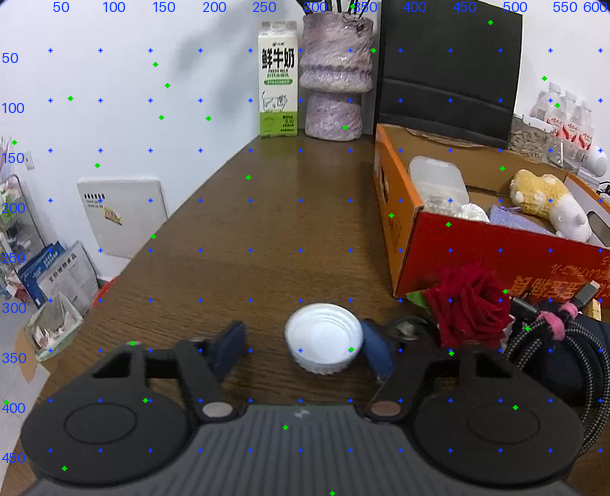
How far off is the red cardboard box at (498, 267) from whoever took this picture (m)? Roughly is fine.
0.16
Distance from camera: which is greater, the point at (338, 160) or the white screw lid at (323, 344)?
point at (338, 160)
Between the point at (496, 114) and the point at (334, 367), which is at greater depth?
point at (496, 114)
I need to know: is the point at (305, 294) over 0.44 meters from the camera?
Nope.
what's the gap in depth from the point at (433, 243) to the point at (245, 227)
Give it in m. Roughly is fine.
0.11
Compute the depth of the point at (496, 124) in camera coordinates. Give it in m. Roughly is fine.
0.41
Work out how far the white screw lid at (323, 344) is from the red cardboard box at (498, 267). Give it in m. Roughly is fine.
0.13
